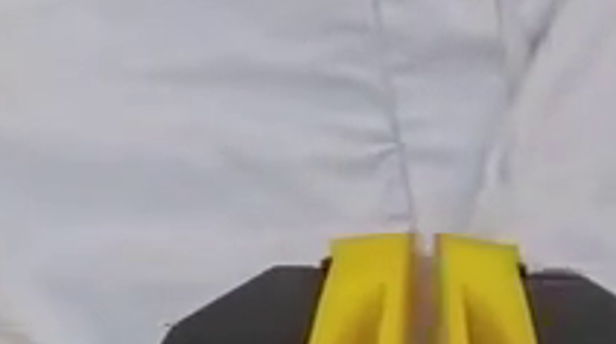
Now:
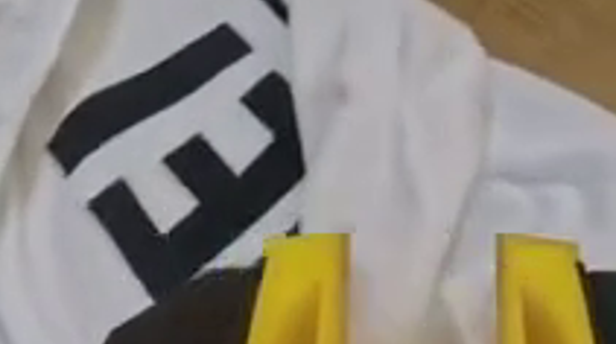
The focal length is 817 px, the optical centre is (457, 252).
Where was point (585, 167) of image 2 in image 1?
out of view
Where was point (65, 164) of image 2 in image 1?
out of view
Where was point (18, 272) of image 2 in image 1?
out of view
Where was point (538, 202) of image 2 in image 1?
out of view
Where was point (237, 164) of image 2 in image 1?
out of view
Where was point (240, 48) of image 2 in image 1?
out of view
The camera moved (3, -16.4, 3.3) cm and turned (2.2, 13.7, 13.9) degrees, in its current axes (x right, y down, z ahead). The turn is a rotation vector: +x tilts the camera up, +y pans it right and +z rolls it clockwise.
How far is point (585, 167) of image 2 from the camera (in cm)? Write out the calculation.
Same point in image 1: out of view, so can't triangulate
Depth by eye ≈ 26.7 cm
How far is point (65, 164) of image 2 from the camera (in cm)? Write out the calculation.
Same point in image 1: out of view, so can't triangulate
Depth by eye ≈ 25.3 cm
